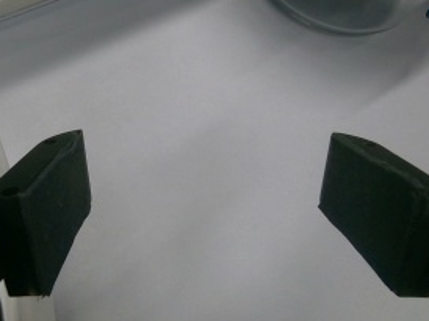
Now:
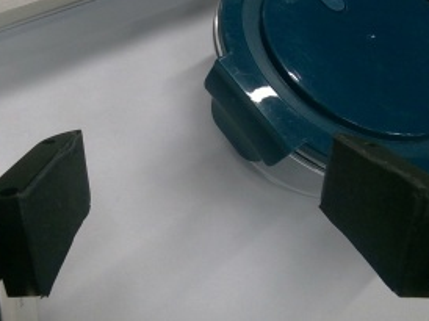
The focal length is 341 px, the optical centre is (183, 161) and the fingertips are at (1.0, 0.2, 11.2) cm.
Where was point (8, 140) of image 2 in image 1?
[21, 128]
